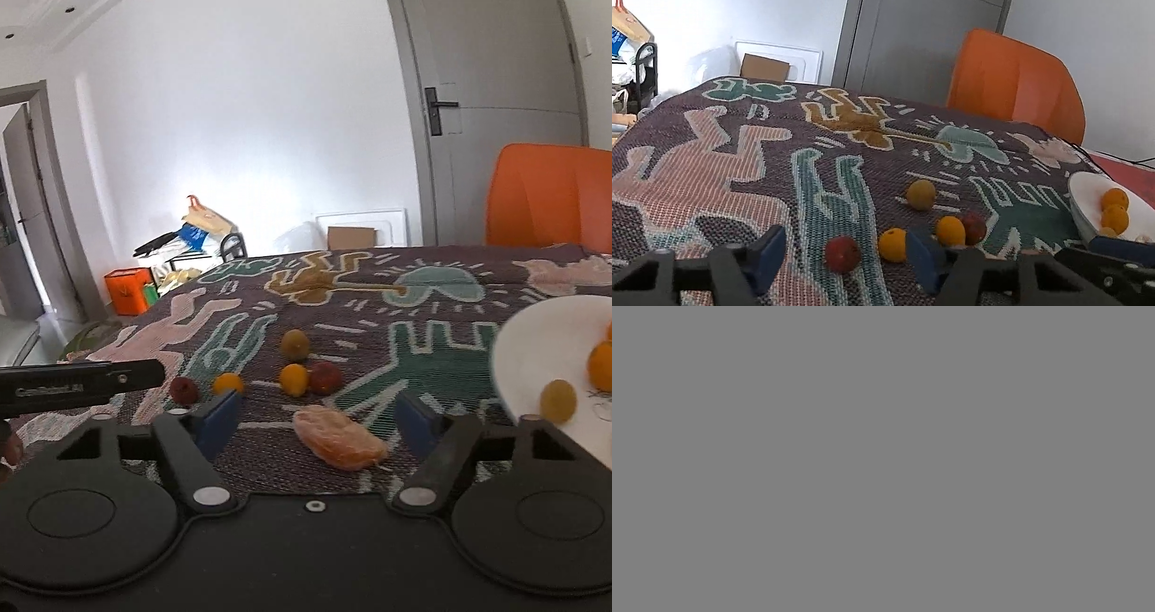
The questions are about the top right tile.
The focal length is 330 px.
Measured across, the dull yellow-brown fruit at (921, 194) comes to 27 mm.
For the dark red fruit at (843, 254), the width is 24 mm.
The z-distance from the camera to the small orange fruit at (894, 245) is 215 mm.
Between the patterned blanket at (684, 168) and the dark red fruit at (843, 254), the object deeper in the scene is the patterned blanket.
